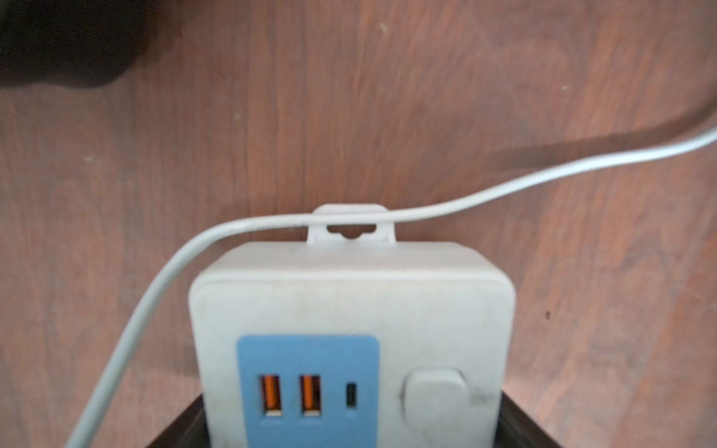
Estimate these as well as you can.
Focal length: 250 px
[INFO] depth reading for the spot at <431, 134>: 3.0 inches
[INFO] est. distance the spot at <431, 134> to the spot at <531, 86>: 1.2 inches
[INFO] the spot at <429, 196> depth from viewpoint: 3.2 inches
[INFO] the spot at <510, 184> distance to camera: 3.1 inches
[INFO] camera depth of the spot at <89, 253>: 3.4 inches
